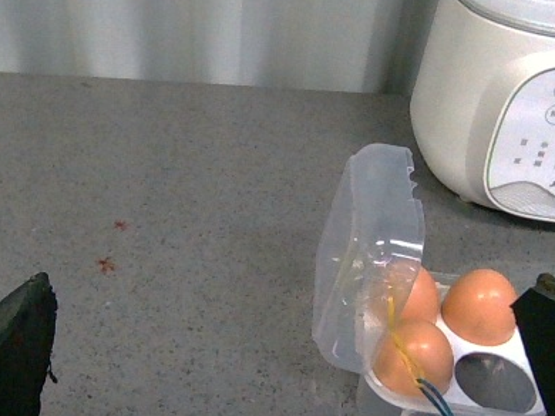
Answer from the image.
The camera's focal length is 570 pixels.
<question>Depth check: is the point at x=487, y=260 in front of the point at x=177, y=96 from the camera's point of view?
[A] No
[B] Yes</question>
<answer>[B]</answer>
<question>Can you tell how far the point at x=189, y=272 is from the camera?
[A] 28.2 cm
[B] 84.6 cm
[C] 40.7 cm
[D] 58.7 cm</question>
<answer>[C]</answer>
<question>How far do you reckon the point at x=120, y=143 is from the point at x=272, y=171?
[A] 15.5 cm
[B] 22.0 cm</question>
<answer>[A]</answer>
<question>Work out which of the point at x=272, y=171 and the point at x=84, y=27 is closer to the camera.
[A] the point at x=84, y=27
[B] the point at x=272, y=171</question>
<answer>[B]</answer>
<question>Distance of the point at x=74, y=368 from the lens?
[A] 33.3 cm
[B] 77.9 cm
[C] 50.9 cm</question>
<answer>[A]</answer>
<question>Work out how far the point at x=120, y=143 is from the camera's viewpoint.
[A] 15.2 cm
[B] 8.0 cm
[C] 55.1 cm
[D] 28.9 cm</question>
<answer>[C]</answer>
